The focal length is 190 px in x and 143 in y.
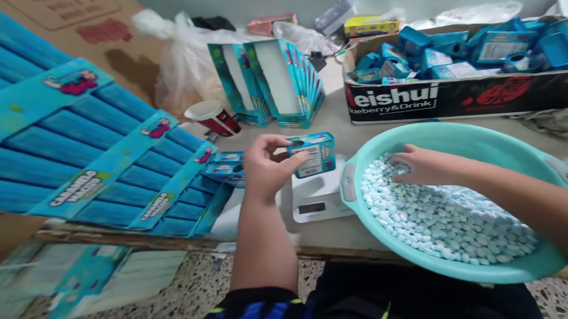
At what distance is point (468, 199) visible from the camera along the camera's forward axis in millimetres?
226

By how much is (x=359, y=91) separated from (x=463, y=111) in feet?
0.844

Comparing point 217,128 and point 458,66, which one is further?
point 217,128

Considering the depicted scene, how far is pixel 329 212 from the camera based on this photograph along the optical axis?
349 mm

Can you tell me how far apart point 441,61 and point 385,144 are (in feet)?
1.089

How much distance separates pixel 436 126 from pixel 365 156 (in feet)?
0.499

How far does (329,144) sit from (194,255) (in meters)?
1.396

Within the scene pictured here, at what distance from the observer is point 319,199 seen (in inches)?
14.78

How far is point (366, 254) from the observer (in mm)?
287

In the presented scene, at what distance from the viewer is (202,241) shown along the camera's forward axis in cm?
45.1

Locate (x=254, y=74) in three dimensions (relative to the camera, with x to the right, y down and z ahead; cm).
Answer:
(-6.8, -27.6, 49.7)

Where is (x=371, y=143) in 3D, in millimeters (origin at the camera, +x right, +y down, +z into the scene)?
(151, -37, 302)

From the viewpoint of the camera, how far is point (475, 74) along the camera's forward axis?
0.268m

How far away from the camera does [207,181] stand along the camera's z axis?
45.7 cm

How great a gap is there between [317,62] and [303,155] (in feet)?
2.260

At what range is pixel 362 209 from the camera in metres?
0.249

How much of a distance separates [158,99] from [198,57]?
0.844 ft

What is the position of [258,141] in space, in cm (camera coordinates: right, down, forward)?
(-3.3, -3.4, 28.8)

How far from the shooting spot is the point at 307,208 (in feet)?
1.236
